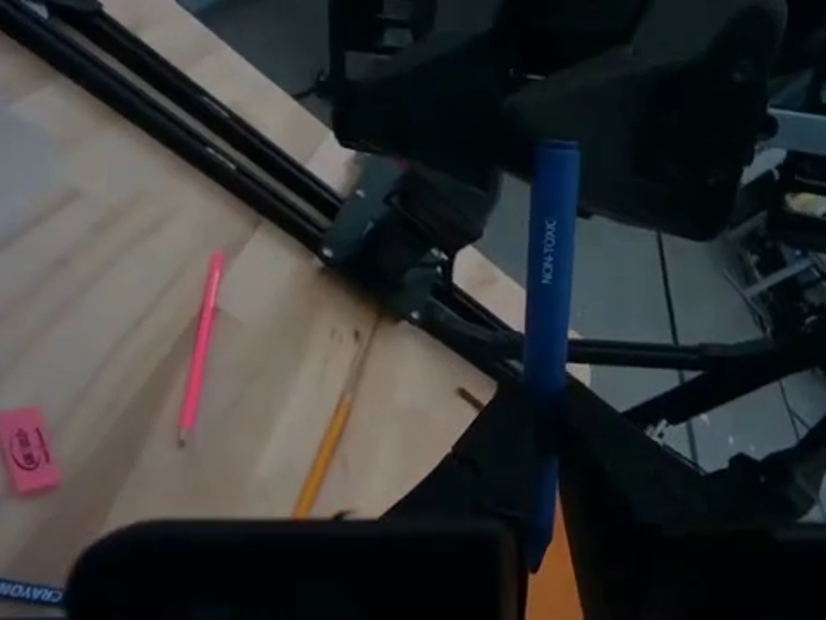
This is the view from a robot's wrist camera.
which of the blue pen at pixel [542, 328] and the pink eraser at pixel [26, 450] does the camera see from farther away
the pink eraser

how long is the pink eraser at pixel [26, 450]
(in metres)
about 0.050 m

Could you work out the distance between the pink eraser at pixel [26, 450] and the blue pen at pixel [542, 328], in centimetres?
about 35.4 cm

